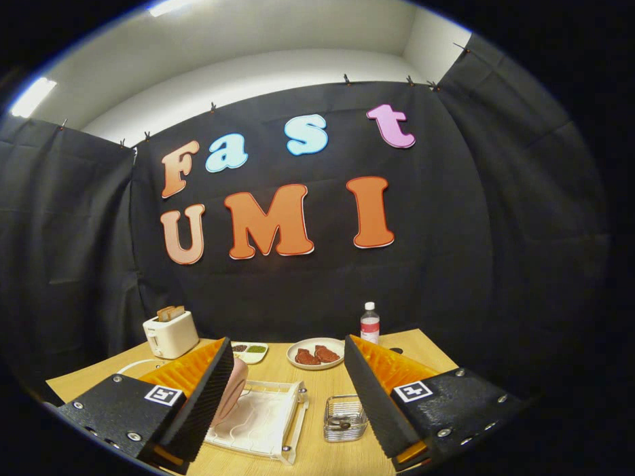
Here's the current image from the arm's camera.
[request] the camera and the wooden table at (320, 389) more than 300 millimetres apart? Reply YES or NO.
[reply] YES.
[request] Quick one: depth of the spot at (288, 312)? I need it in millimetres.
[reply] Looks like 788 millimetres.
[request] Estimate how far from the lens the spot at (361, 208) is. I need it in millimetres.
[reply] Approximately 787 millimetres.
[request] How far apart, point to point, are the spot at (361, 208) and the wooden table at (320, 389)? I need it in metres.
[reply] Roughly 0.666 metres in a straight line.
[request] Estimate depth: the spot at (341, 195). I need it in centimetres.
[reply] Around 79.6 centimetres.
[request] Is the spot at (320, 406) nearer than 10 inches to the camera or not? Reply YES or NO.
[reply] NO.
